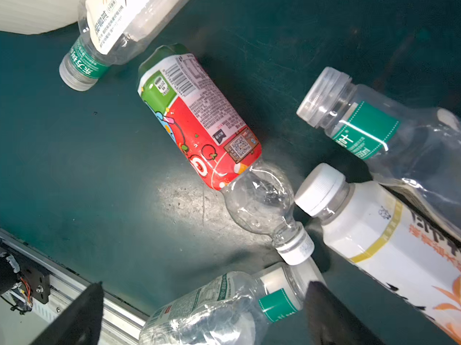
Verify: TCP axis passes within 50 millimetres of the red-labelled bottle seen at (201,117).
yes

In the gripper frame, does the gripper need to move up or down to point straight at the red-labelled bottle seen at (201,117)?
up

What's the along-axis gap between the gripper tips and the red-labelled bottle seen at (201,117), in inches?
5.2 inches

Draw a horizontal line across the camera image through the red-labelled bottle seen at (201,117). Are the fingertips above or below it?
below

